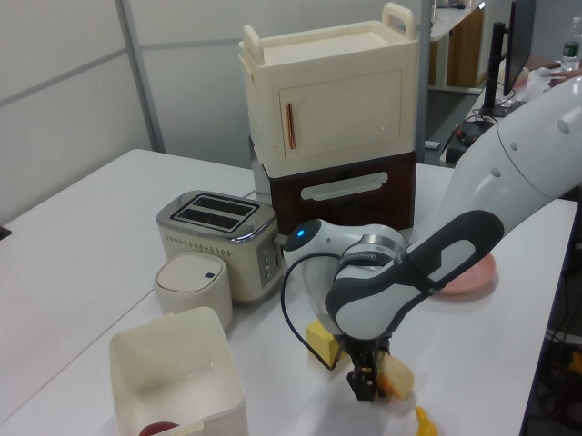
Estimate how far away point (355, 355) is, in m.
0.895
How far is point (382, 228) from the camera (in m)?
0.793
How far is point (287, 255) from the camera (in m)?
0.805
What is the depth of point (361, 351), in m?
0.888
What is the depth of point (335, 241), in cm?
78.8
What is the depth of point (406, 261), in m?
0.660
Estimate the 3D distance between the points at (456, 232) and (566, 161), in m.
0.134
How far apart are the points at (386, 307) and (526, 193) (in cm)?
21.4
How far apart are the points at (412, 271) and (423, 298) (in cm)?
4.4
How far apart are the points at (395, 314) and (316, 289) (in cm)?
15.1
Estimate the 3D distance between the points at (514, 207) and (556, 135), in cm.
9.1
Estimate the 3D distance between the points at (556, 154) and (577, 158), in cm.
2.1
